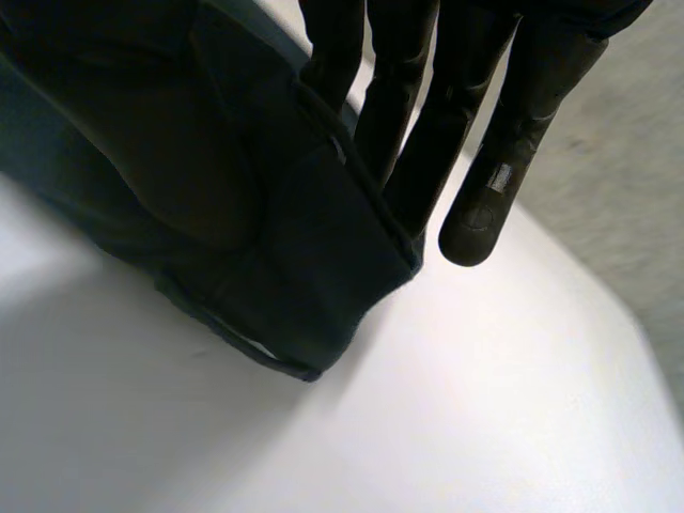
camera to point (67,330) distance pls
Use centimetres. Tell me briefly. Answer: From the viewpoint of this photo, point (67,330) is 11.9 cm away.
camera to point (56,234) distance pls
Use centimetres. Tell me briefly. Answer: From the viewpoint of this photo, point (56,234) is 13.3 cm away.
camera to point (494,435) distance pls
Use centimetres. Tell me briefly. Answer: From the viewpoint of this photo, point (494,435) is 21.3 cm away.
